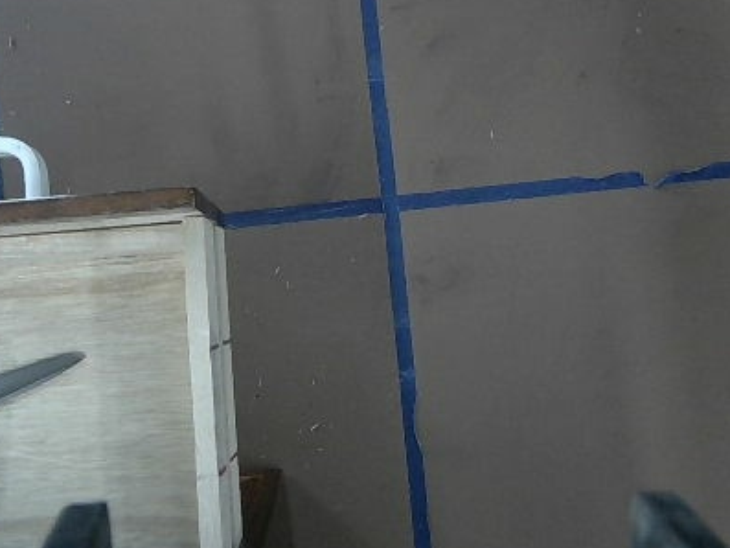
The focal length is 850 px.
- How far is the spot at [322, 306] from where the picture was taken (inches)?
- about 20.7 inches
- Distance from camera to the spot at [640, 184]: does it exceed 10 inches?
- yes
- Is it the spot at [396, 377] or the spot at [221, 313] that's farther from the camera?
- the spot at [396, 377]
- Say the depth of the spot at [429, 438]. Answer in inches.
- about 20.9 inches
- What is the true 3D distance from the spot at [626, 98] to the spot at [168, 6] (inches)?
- about 11.3 inches
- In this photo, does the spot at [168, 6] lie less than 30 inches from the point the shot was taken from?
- yes
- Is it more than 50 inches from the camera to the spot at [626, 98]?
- no
